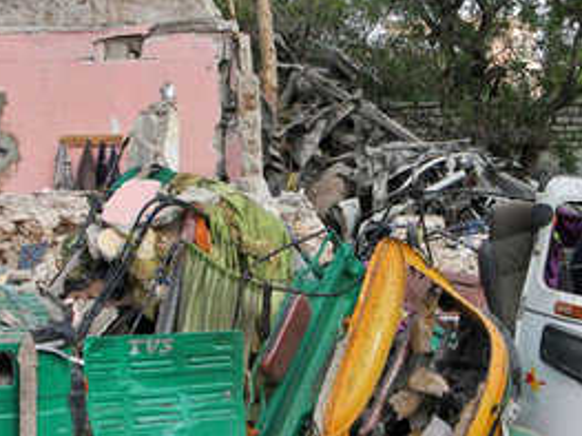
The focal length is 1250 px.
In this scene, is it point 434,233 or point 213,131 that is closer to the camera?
point 434,233

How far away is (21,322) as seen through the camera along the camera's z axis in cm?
627

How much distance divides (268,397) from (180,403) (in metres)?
1.50

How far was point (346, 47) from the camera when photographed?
22728 millimetres

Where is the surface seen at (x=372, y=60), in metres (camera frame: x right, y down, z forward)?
(1.48, -2.83, 22.73)

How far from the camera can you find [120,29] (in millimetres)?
15107

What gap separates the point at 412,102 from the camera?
75.1 ft

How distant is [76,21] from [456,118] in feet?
28.9

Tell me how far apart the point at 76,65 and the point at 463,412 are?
9.33 m

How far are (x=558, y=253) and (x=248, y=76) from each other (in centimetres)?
773

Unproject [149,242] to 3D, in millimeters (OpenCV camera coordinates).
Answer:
(-948, 166, 8497)

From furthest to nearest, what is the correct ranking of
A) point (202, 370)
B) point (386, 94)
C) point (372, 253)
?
point (386, 94) → point (372, 253) → point (202, 370)

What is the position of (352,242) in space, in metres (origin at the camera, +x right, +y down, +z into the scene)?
(0.41, 0.16, 8.20)

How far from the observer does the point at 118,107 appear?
14986 mm

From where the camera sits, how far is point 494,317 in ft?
24.6

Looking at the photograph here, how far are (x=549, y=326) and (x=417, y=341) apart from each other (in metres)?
0.83

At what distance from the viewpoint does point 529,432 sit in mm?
7221

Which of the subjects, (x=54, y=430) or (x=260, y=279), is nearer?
(x=54, y=430)

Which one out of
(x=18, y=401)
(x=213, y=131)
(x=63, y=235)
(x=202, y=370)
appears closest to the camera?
(x=18, y=401)

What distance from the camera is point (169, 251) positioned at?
8.34 metres

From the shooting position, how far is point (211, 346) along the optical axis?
21.3 ft

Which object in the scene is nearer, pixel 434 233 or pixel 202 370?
pixel 202 370

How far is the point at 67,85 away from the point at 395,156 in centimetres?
529
